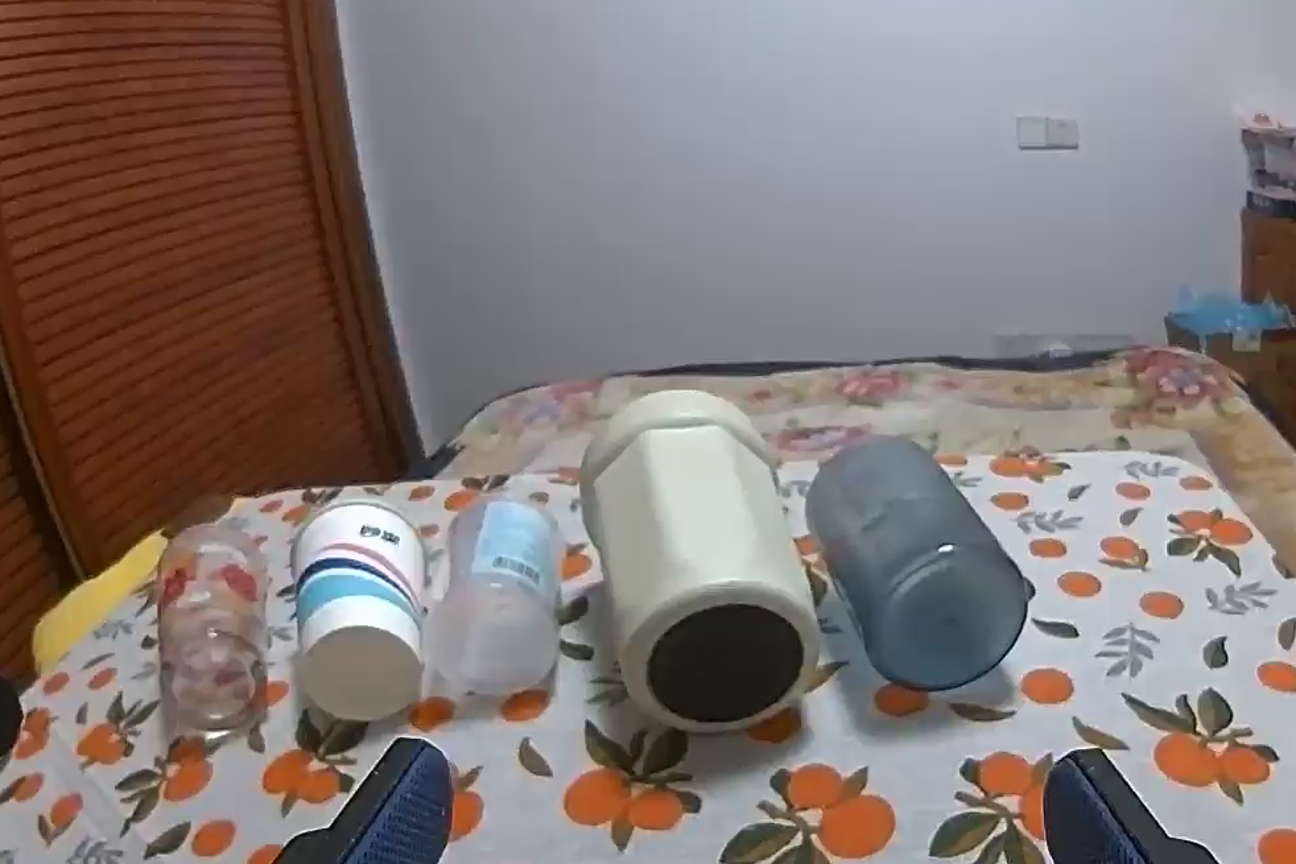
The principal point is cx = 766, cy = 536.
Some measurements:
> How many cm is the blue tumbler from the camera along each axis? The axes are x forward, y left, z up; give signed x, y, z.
(27.3, -6.3, -2.4)
